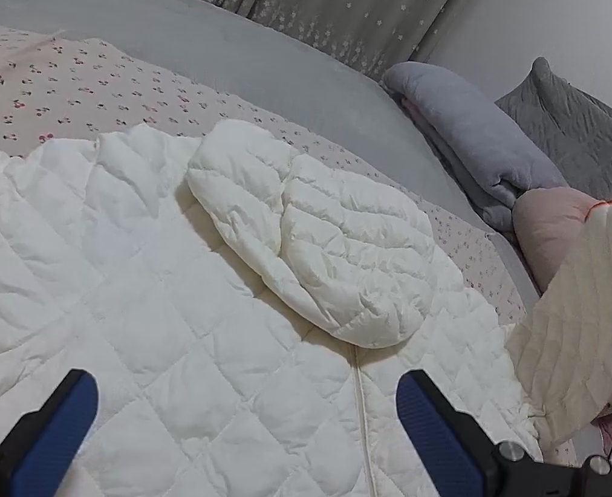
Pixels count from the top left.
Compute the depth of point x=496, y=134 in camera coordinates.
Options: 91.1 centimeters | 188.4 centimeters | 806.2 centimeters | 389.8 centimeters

91.1 centimeters

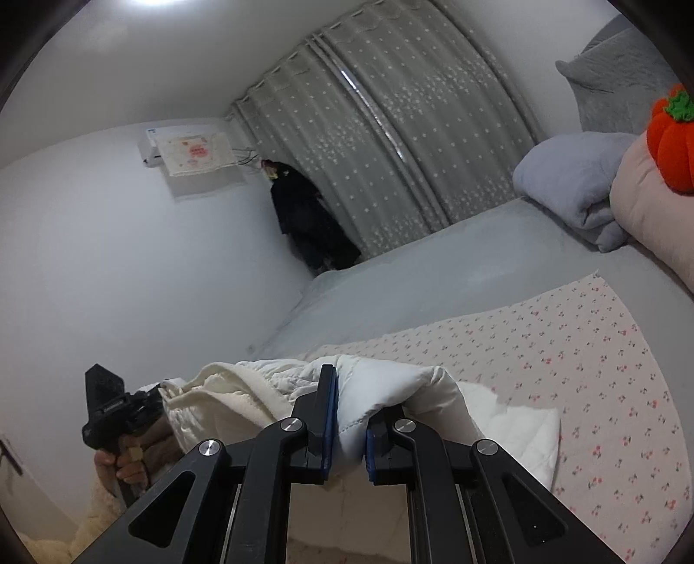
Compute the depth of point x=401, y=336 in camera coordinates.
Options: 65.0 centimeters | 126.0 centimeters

65.0 centimeters

